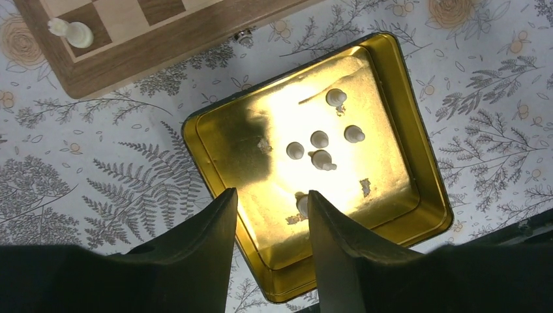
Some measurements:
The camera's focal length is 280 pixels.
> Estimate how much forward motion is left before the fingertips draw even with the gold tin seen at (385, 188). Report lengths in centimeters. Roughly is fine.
About 7 cm.
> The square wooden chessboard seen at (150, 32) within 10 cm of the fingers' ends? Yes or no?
No.
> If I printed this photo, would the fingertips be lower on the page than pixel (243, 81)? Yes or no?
Yes.
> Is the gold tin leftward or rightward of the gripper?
Right.
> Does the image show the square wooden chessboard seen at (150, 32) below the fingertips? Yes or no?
No.
